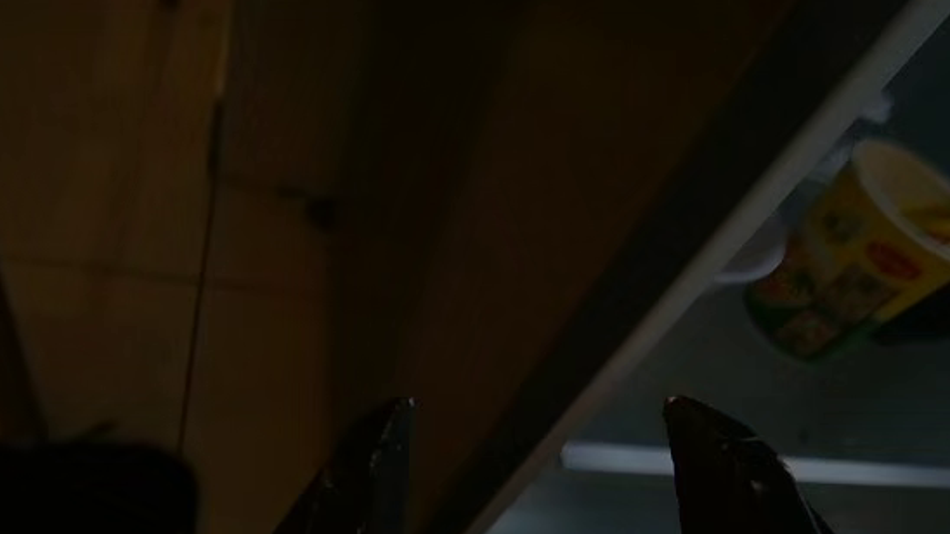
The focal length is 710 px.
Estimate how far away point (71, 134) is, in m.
0.86
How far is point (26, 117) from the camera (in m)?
0.85
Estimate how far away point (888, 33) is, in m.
0.15
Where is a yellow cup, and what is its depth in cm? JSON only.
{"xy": [857, 252], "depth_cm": 36.2}
